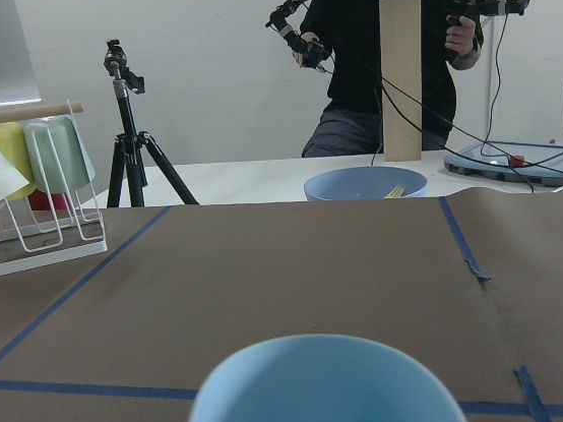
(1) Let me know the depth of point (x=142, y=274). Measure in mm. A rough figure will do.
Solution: 512
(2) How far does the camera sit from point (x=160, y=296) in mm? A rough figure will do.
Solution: 460
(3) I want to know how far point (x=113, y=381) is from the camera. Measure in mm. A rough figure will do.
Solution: 345
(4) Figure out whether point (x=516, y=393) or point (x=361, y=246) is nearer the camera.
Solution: point (x=516, y=393)
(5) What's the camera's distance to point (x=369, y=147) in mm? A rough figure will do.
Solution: 1493
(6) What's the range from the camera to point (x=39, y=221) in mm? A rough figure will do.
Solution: 678
